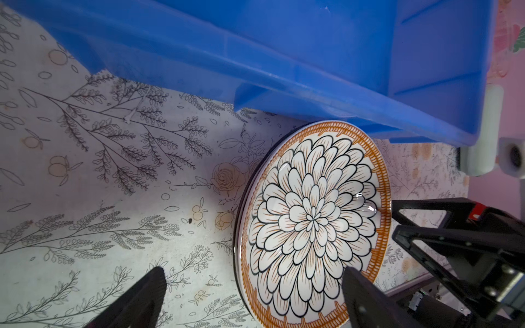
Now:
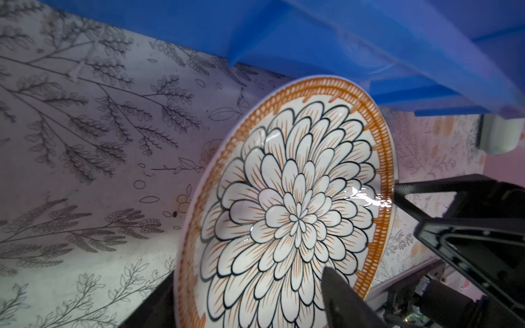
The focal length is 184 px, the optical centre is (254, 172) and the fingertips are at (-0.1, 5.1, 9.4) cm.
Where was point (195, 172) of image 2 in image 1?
[207, 188]
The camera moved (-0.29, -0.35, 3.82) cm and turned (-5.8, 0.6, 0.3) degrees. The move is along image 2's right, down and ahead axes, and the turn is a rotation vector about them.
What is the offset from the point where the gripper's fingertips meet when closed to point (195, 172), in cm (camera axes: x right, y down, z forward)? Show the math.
Same point in image 1: (207, 188)
Lens distortion: small
Without the rotation = (207, 188) rotated by (5.8, -0.6, -0.3) degrees = (205, 170)
Parallax in x = 205 - 195 = 10 px
Pixels from centre = 205 - 254 = -49 px
Depth = (focal length * move right - pixels from centre * move ahead) / parallax = (184 * (-0.29) - (-49) * 3.82) / 10 = (-53.36 - (-187.18)) / 10 = 133.82 / 10 = 13.4 cm
Right of the camera = (x - centre x) * depth / focal length = (195 - 254) * 13.4 / 184 = -4.3 cm
Down from the camera = (y - centre y) * depth / focal length = (172 - 172) * 13.4 / 184 = 0.0 cm
Offset = (right, down, depth) - fingertips = (-4.3, 0.0, 13.4) - (-0.1, 5.1, 9.4) = (-4.2, -5.1, 4.0) cm
Between the fingers? no
